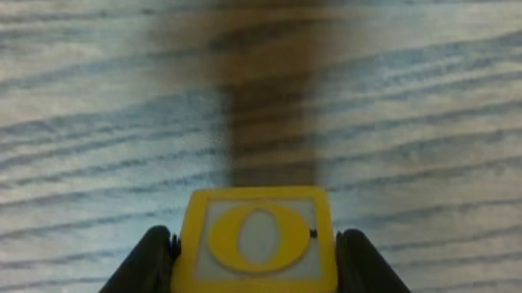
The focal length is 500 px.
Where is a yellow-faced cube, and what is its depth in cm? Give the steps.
Position in the image: (257, 233)
Opposite edges: (181, 242), (333, 242)
Size in pixels = 333 − 181 = 152 px
Physical size ≈ 2.7 cm
Depth = focal length × physical size ÷ size in pixels = 500 × 2.7 ÷ 152 = 8.9 cm
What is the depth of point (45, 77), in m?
0.13
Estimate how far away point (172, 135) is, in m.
0.13
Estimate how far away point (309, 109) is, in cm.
12.9
